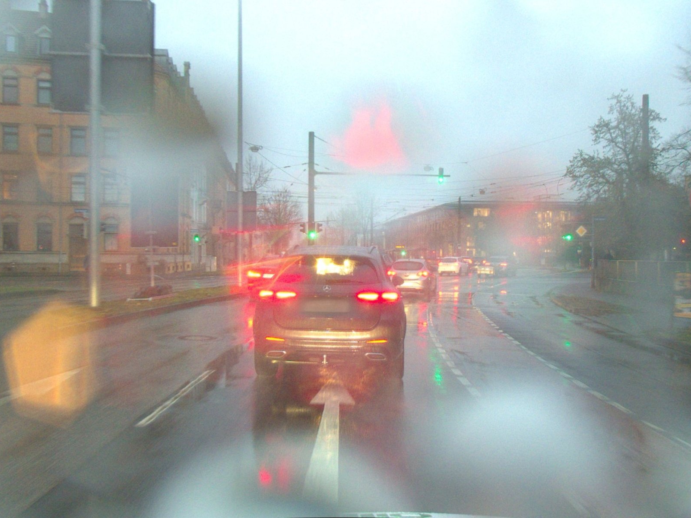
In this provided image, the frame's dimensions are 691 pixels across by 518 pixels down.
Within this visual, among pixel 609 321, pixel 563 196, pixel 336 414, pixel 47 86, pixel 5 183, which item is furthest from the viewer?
pixel 5 183

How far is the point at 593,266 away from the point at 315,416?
31032 millimetres

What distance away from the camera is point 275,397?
7574 mm

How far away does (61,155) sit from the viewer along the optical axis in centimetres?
5192

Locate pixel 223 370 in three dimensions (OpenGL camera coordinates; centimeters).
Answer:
(-130, -114, -747)

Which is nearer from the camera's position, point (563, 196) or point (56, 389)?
point (56, 389)

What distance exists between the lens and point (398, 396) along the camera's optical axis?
756cm

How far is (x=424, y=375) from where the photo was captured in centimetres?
761

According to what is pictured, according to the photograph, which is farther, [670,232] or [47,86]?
[47,86]

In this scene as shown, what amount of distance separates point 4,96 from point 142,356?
48.1m

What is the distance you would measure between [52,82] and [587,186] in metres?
29.2

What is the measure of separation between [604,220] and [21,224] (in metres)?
40.3

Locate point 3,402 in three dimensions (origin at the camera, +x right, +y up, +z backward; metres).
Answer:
(-3.46, -1.39, -7.04)

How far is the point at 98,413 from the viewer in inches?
260

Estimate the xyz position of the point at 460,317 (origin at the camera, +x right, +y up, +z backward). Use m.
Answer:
(1.25, -0.60, -7.57)

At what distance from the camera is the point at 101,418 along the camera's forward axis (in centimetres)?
642

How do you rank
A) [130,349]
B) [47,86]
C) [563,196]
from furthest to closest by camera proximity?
[563,196]
[47,86]
[130,349]

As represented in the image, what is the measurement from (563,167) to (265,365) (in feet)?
102

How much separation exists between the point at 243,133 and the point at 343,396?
849 inches

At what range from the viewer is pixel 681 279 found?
542 inches

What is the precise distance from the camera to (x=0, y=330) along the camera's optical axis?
11.3m

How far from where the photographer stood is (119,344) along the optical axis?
452 inches
